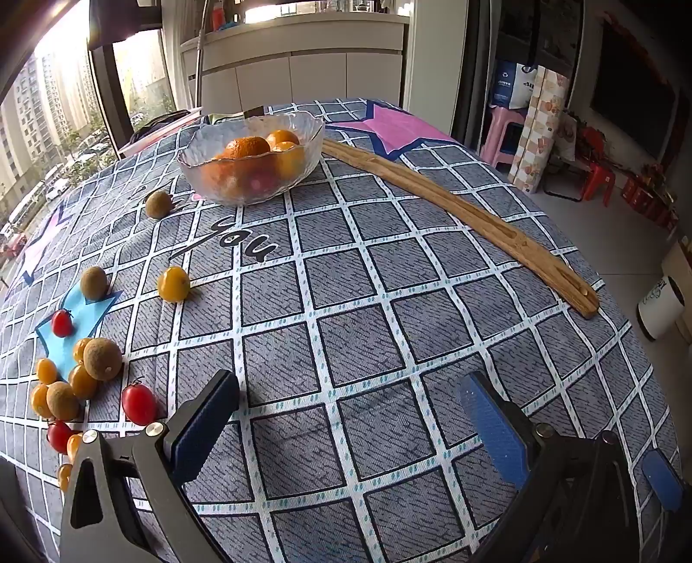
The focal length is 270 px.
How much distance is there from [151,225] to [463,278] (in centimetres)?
25.1

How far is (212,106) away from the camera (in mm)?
1013

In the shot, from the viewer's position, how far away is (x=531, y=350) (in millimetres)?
119

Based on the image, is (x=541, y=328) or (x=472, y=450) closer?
(x=472, y=450)

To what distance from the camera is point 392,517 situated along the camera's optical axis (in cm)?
7.8

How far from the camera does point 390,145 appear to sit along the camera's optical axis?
25.5cm

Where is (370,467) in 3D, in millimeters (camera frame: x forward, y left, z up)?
(91, -9, -69)

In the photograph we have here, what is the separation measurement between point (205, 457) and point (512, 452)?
0.101 metres

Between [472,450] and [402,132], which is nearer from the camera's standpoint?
[472,450]

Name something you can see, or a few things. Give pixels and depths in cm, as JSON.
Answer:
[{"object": "checked tablecloth", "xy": [368, 303], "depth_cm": 13.8}, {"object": "long wooden tray", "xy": [459, 208], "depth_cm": 18.0}]

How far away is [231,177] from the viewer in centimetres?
16.0

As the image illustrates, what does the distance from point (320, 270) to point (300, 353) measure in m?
0.051

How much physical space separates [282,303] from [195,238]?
0.097 metres

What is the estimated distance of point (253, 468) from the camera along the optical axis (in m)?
0.089

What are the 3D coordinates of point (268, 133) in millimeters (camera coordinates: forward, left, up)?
(215, 78, 157)

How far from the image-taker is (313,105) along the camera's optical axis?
349 mm

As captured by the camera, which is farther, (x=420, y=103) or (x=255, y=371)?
(x=420, y=103)

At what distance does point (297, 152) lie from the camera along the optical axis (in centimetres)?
16.7
